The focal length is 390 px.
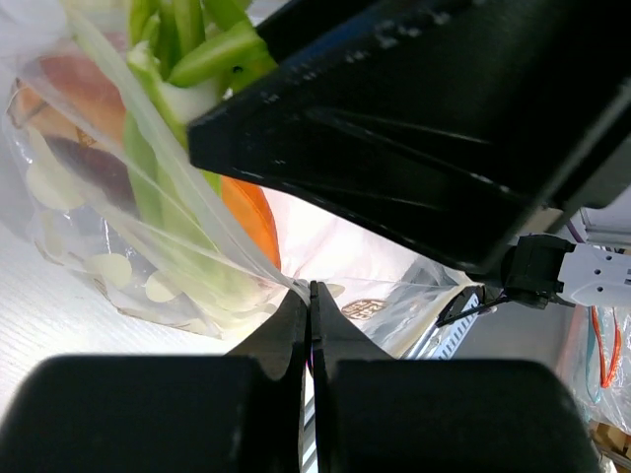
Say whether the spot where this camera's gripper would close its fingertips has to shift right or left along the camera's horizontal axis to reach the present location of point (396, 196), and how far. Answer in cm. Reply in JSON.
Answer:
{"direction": "right", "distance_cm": 2.2}

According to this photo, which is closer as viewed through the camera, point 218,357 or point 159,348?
point 218,357

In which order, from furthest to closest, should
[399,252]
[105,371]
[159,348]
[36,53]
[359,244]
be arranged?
[399,252] → [359,244] → [159,348] → [36,53] → [105,371]

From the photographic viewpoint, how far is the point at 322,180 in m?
0.097

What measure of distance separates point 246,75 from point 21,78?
249mm

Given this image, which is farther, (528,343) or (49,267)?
(528,343)

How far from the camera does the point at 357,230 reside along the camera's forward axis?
453mm

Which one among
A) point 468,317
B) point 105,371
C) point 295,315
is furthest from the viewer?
point 468,317

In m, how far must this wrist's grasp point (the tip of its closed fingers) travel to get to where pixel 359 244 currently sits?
0.310

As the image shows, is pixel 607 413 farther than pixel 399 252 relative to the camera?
Yes

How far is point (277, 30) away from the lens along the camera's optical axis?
120 mm

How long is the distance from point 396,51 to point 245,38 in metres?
0.062

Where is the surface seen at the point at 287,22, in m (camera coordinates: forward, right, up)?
(0.118, -0.009, 0.068)

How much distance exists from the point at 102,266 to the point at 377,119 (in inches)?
11.59

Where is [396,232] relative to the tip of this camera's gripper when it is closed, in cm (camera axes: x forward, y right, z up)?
(-5.4, 2.2, 2.1)

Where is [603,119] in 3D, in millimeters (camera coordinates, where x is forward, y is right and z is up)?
(63, 47, 20)

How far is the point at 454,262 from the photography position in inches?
3.71

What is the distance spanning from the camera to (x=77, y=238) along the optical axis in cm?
29.9

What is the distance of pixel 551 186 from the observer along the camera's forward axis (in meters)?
0.074

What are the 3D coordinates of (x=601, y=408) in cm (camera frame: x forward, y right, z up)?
(70.5, 52.8, -31.2)

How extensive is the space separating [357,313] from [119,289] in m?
0.266

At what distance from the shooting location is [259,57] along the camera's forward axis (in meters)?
0.122

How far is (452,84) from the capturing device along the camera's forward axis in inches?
2.94

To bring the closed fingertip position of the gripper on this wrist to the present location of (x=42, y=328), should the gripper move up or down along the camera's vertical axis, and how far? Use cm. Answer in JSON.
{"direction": "down", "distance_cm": 5.0}

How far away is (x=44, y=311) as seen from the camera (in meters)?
0.296

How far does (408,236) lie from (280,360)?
0.043 m

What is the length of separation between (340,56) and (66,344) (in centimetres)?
33.2
